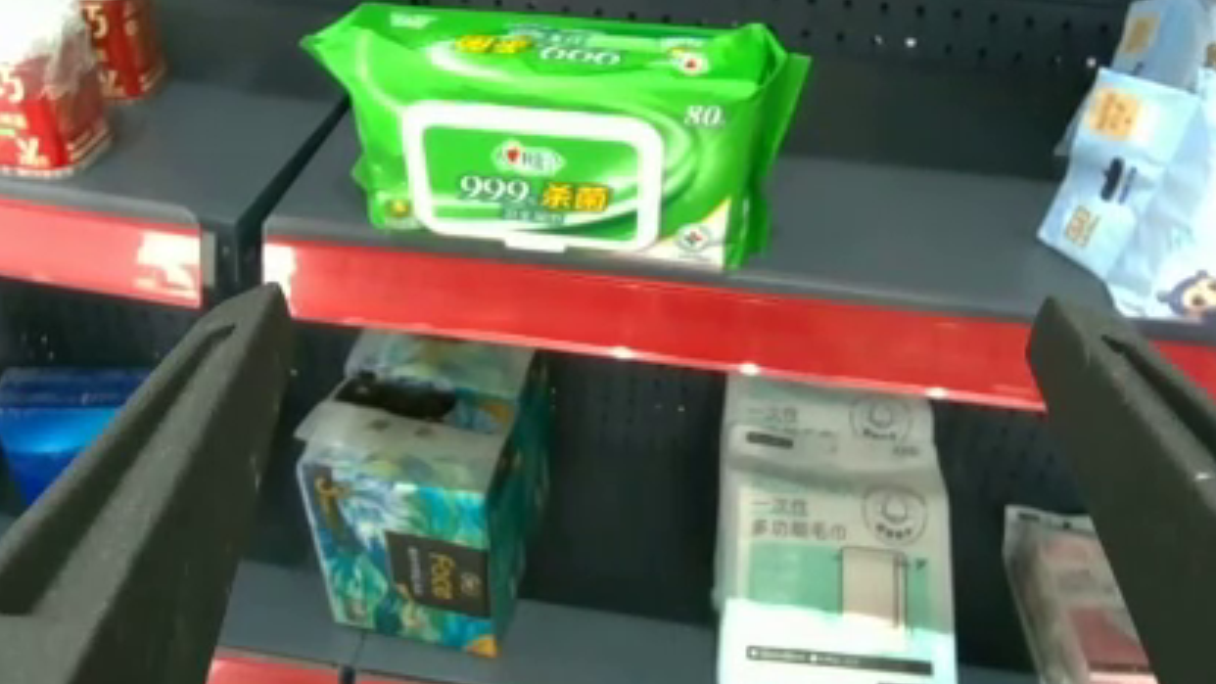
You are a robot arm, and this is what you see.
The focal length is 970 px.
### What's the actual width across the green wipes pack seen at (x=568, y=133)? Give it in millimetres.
Maybe 103 millimetres.

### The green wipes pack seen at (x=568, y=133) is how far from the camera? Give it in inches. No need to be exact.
I'd say 16 inches.

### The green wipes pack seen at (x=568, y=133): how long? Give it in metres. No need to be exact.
Roughly 0.19 metres at its longest.

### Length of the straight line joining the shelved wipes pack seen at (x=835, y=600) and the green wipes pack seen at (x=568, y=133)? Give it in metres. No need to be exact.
Close to 0.45 metres.

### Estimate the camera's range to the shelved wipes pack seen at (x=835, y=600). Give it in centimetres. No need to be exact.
71 centimetres, roughly.

